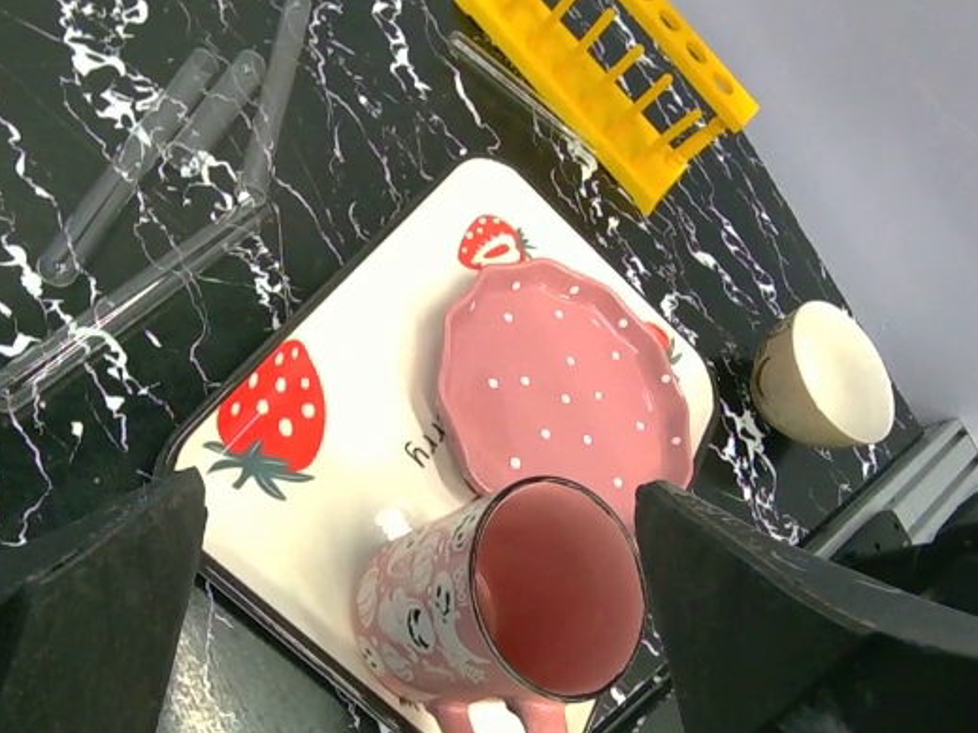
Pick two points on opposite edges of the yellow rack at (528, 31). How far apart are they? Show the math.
Real size ≈ 11.7 cm
Edge pixels: (551, 106), (668, 0)
Apparent size = sqrt((668 - 551)^2 + (106 - 0)^2) = 158 px
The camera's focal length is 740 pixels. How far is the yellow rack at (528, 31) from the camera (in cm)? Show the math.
Depth = focal length * real size / apparent size = 740 * 11.7 / 158 = 54.8 cm
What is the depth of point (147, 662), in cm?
11.8
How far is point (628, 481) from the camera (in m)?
0.475
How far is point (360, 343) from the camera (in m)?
0.425
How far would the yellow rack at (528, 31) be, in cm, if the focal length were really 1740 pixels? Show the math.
Depth = focal length * real size / apparent size = 1740 * 11.7 / 158 = 128.8 cm
